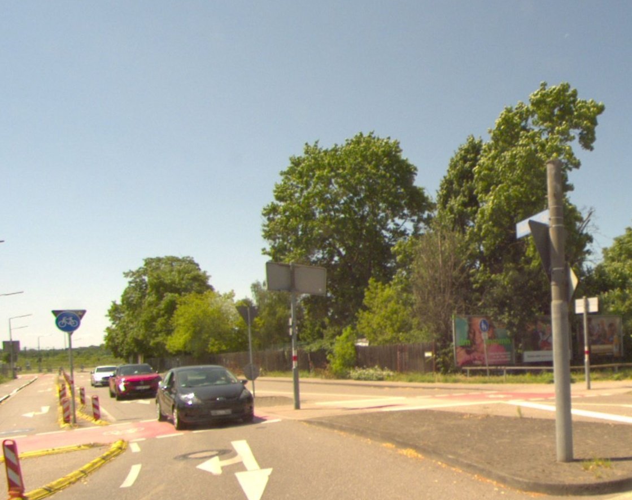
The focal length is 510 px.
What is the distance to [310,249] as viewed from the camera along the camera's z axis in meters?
43.5

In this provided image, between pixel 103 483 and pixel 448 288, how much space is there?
67.1 feet

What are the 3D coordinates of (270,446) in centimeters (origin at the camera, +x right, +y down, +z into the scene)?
(-87, 368, 1001)

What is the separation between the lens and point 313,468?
7.65 m

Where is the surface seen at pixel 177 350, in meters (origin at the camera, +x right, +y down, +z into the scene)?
(-13.19, 10.30, 57.84)

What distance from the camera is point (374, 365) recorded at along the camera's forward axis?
1160 inches

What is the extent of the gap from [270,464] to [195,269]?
199ft

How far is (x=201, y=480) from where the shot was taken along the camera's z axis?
7.77 m

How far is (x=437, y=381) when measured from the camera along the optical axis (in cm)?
2415

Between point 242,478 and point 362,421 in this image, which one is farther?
point 362,421

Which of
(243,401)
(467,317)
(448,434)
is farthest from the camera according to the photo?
(467,317)

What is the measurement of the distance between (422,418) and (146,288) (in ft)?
229

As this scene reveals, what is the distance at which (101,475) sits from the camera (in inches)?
352

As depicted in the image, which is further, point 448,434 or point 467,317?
point 467,317

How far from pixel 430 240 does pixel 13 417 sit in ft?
71.1

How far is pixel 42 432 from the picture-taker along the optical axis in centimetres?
1625

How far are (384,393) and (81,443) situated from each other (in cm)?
1119

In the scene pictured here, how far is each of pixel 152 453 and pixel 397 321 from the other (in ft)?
71.5

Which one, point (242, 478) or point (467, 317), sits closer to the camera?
point (242, 478)

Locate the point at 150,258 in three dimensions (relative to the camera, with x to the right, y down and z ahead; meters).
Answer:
(-19.85, 1.69, 77.27)

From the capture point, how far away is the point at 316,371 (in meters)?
36.3

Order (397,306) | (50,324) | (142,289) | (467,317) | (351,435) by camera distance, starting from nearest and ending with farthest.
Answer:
(351,435)
(50,324)
(467,317)
(397,306)
(142,289)

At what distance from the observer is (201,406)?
12.5 metres
